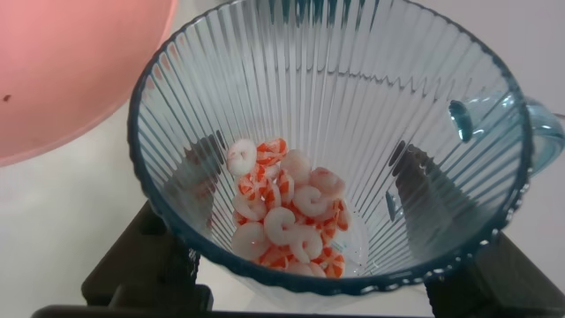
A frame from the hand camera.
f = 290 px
[request] What's the camera's distance to point (98,251) (cm)? Tell me briefly.
[reply] 21.1 cm or so.
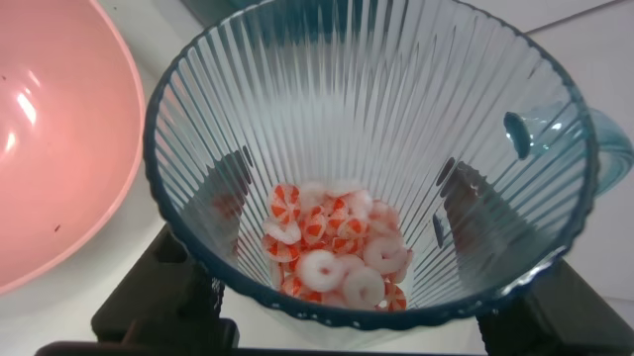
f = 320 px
[request] What's the camera's distance to point (50,18) (cm)? Tell me briefly.
[reply] 14.4 cm or so.
